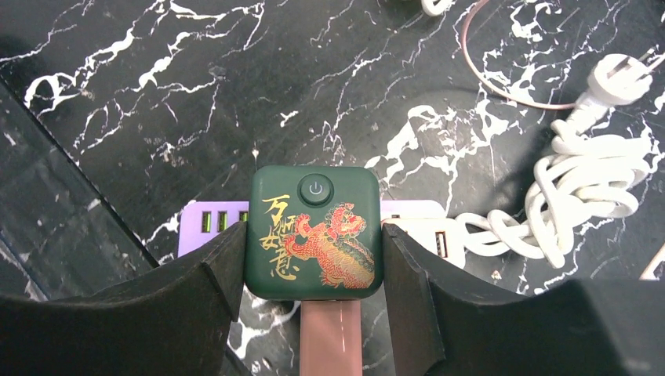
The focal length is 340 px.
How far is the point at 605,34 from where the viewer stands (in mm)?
265

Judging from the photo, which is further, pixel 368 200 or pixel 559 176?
pixel 559 176

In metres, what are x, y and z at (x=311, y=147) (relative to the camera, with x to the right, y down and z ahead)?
(-0.015, -0.031, 0.242)

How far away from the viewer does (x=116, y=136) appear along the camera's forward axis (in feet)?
0.782

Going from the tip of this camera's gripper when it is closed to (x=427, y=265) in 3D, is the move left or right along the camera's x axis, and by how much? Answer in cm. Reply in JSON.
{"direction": "right", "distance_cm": 3.4}

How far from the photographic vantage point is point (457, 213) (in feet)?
0.783

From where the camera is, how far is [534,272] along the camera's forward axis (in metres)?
0.234

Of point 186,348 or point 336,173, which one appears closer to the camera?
point 186,348

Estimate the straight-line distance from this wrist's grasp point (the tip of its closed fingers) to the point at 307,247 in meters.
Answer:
0.019

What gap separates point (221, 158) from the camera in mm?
239

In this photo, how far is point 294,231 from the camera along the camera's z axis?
0.434 feet

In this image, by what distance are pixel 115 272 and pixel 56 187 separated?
0.242ft

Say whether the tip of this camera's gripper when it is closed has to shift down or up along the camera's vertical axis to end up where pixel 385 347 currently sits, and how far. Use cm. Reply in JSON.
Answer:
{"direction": "down", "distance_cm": 8.5}

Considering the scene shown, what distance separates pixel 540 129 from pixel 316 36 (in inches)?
7.15

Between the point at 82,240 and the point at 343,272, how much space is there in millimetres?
200

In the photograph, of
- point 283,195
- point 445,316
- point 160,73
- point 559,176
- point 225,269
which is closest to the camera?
point 445,316

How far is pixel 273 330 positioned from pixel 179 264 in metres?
0.146

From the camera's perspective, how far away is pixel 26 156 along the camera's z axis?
0.236 m

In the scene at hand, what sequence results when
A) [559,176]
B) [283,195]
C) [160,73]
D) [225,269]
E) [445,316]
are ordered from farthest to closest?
[160,73]
[559,176]
[283,195]
[225,269]
[445,316]

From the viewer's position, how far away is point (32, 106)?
9.42 inches

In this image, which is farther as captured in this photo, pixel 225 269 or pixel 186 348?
pixel 225 269

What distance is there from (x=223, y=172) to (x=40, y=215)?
0.417ft

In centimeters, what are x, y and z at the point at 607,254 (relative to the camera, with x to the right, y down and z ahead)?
(19.4, 4.5, 23.8)

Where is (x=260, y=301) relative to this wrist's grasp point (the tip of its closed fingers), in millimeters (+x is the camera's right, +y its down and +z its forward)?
(-40, 56, 75)

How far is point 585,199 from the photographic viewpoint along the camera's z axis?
21.0cm

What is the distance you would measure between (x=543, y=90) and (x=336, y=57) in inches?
6.26

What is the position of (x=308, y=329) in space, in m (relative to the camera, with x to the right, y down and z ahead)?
(-0.011, 0.064, 0.157)
